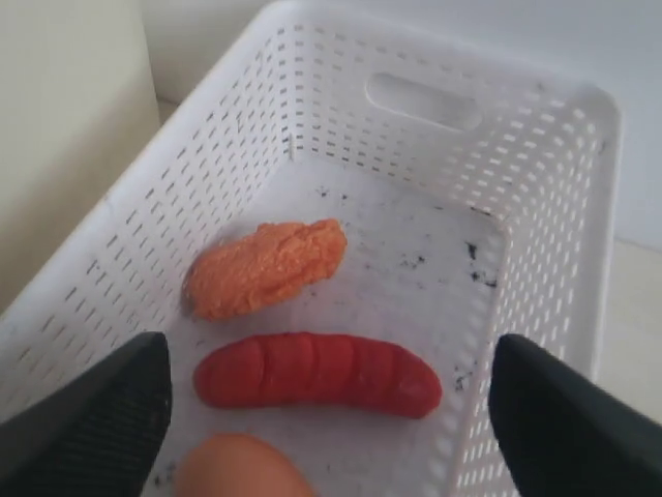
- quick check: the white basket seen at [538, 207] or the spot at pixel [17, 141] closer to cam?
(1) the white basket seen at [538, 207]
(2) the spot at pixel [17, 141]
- (2)
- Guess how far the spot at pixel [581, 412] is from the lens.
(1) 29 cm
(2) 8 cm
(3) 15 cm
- (2)
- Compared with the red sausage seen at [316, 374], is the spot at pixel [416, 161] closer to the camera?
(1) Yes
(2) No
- (2)
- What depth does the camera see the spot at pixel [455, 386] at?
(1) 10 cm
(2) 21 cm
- (2)
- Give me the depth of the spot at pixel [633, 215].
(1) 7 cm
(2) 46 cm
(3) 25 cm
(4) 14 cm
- (3)
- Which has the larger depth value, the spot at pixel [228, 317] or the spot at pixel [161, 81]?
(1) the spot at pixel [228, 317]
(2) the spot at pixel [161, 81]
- (2)
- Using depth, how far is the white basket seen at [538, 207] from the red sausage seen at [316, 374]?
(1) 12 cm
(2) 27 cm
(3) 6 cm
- (1)
